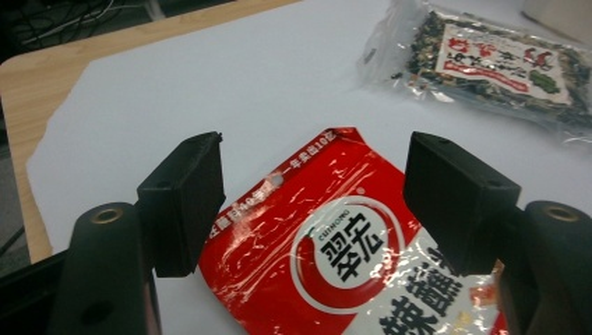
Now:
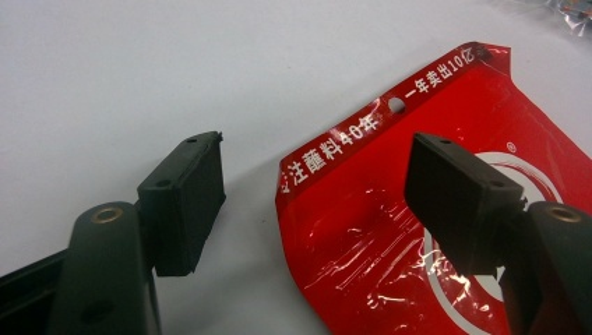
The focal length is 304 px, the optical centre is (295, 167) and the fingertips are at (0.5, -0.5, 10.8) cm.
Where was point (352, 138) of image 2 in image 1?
[247, 205]
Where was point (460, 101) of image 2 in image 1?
[323, 168]
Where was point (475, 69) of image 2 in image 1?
[336, 143]
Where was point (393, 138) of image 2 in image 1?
[274, 203]
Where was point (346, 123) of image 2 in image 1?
[244, 197]
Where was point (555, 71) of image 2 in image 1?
[406, 129]
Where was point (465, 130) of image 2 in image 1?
[327, 186]
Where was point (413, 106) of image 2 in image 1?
[289, 178]
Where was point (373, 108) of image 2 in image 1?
[261, 184]
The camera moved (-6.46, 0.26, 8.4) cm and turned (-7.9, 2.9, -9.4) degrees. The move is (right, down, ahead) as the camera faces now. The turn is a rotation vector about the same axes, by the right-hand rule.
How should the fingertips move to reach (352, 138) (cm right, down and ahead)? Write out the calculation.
Match in image 1: (247, 205)
Lens distortion: small
Corrected for the turn = (247, 205) rotated by (7.9, -2.9, 9.4) degrees = (229, 154)
Shift in x = 229 - 352 = -123 px
Pixels from centre = 229 - 295 = -66 px
Depth = (focal length × move right - pixels from centre × move ahead) / shift = (304 × (-6.46) - (-66) × 8.4) / (-123) = (-1963.84 - (-554.4)) / (-123) = -1409.44 / (-123) = 11.5 cm
Right of the camera = (x - centre x) × depth / focal length = (352 - 295) × 11.5 / 304 = 2.2 cm
Down from the camera = (y - centre y) × depth / focal length = (138 - 167) × 11.5 / 304 = -1.1 cm
From the fingertips = (right, down, depth) - fingertips = (2.2, -1.1, 11.5) - (0.5, -0.5, 10.8) = (1.7, -0.6, 0.7) cm
Between the fingers? maybe
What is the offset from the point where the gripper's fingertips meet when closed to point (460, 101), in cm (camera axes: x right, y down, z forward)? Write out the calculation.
Match in image 1: (323, 168)
Lens distortion: small
Corrected for the turn = (323, 168) rotated by (7.9, -2.9, 9.4) degrees = (311, 129)
Shift in x = 311 - 460 = -149 px
Pixels from centre = 311 - 295 = 16 px
Depth = (focal length × move right - pixels from centre × move ahead) / shift = (304 × (-6.46) - 16 × 8.4) / (-149) = (-1963.84 - 134.4) / (-149) = -2098.24 / (-149) = 14.1 cm
Right of the camera = (x - centre x) × depth / focal length = (460 - 295) × 14.1 / 304 = 7.7 cm
Down from the camera = (y - centre y) × depth / focal length = (101 - 167) × 14.1 / 304 = -3.1 cm
From the fingertips = (right, down, depth) - fingertips = (7.7, -3.1, 14.1) - (0.5, -0.5, 10.8) = (7.2, -2.6, 3.3) cm
Between the fingers? no
